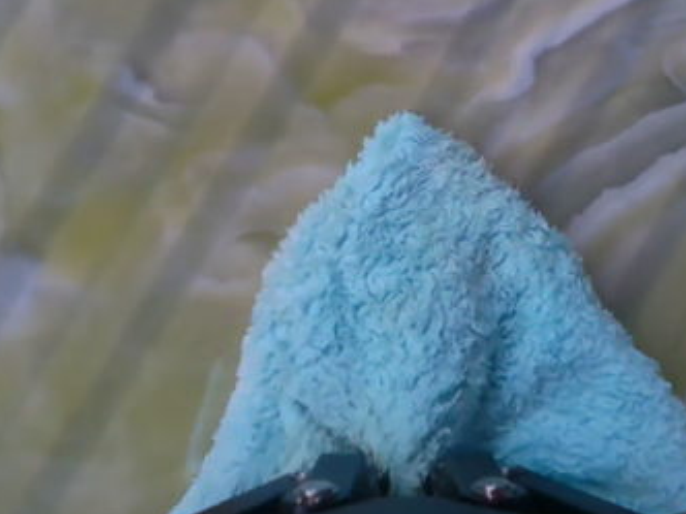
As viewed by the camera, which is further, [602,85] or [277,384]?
[602,85]

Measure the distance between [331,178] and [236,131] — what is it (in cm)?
3.1

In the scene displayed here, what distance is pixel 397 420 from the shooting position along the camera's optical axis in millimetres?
168

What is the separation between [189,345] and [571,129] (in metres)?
0.128

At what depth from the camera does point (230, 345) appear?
0.905 feet

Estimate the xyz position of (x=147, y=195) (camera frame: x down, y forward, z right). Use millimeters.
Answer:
(-18, 274, -56)

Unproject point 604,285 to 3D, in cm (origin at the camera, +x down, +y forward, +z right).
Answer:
(0.9, 27.3, 7.8)

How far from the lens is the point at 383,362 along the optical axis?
0.573 ft

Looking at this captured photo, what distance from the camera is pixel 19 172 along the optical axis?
0.274 meters

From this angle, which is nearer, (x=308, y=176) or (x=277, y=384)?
(x=277, y=384)

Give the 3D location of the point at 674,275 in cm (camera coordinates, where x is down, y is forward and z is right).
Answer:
(0.6, 27.2, 9.9)

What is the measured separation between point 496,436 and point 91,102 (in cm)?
15.9

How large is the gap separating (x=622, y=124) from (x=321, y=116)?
0.090 m

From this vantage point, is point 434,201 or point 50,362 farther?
point 50,362

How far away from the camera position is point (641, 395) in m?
0.182

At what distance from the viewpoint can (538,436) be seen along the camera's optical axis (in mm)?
177

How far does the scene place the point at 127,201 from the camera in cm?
27.4

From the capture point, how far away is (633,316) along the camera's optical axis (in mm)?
273

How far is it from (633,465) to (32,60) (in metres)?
0.197

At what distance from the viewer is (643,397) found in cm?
18.2

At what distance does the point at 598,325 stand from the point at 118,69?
15.8 centimetres
